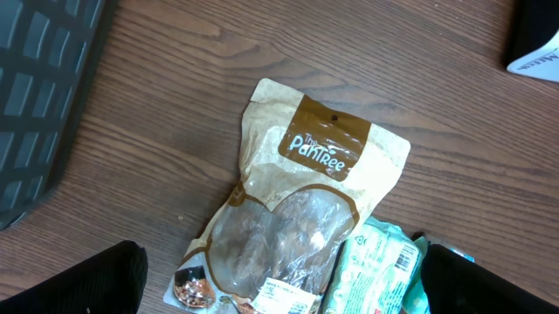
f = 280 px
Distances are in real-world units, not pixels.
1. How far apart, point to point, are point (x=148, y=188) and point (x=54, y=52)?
0.132 m.
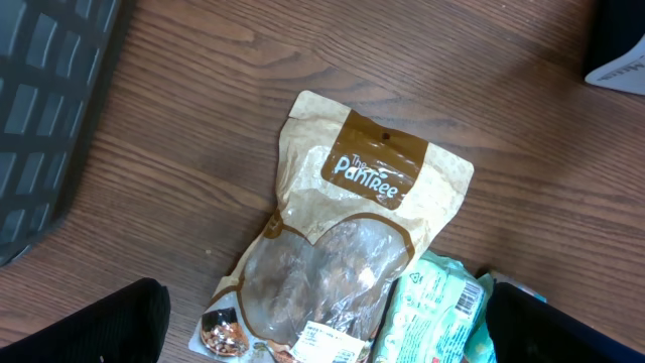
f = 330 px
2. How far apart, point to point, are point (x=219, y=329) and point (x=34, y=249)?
0.165 m.
